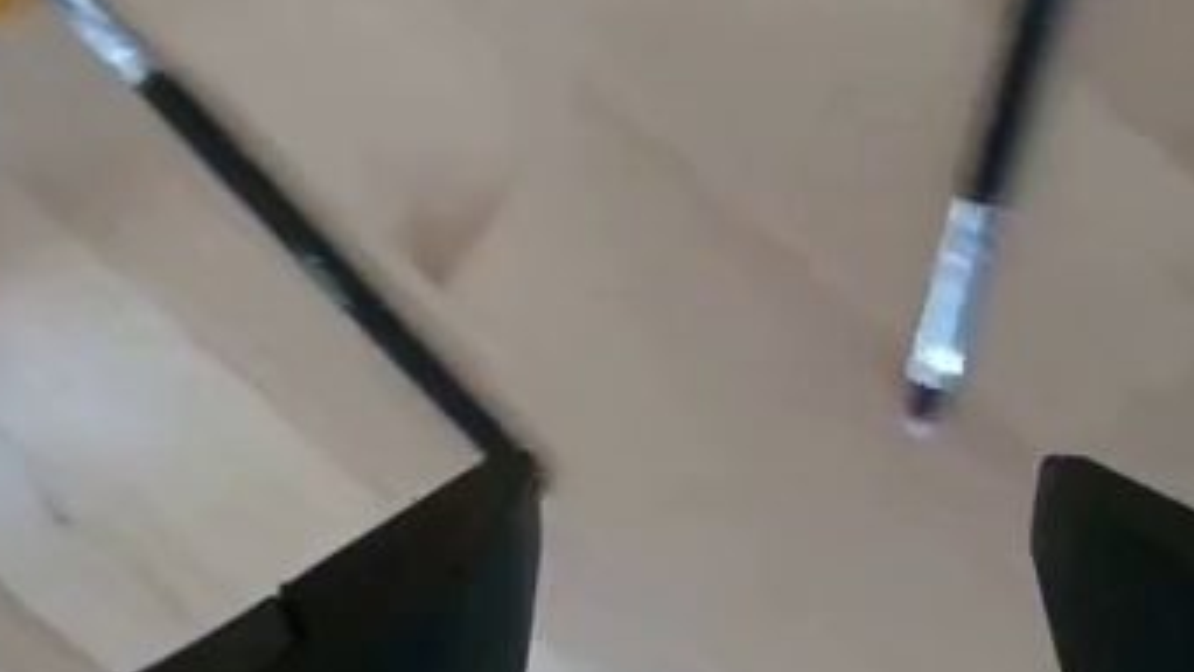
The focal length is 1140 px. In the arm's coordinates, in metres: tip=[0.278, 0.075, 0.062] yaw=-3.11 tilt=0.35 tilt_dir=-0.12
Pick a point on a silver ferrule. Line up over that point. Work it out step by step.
Silver ferrule: at (964, 250)
Where the gripper would land: (926, 291)
Offset right in the image ≈ 0.005 m
Offset up in the image ≈ 0.007 m
Image right, in the arm's axes = (cos(yaw), sin(yaw)) = (cos(-3.11), sin(-3.11)) = (-1.000, -0.032)
Image up, in the arm's axes = (-sin(yaw), cos(yaw)) = (0.032, -1.000)
Move = offset right × image right + offset up × image up = 0.005 × (-1.000, -0.032) + 0.007 × (0.032, -1.000) = (-0.005, -0.007) m
Goal = tip + move = (0.278, 0.075) + (-0.005, -0.007) = (0.273, 0.068) m
Length of the move = √((-0.005)² + (-0.007)²) = 0.009 m
Lined up to begin with (within 0.02 m)? 0.009 < 0.02, so yes
